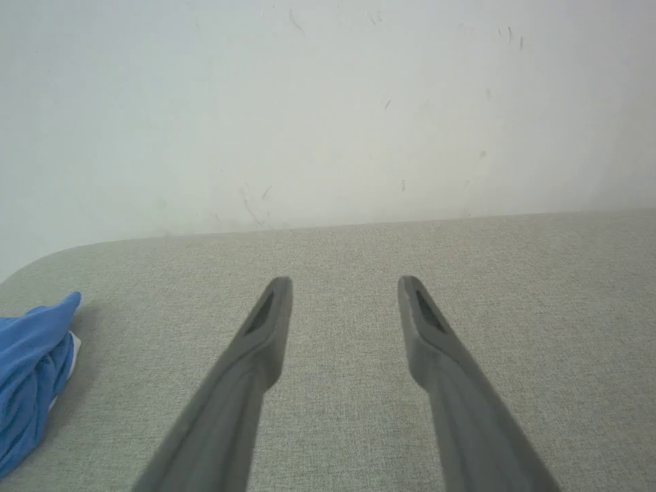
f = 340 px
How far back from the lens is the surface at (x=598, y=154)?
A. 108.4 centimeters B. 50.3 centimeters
B.

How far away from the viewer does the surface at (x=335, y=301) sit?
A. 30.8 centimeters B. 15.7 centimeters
A.

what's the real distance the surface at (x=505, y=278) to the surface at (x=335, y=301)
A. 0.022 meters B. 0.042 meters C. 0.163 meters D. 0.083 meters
C.

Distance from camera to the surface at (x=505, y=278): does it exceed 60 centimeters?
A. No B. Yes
A.

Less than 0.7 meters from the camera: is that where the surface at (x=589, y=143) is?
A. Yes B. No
A.

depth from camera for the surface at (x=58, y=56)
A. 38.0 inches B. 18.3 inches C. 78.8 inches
B.

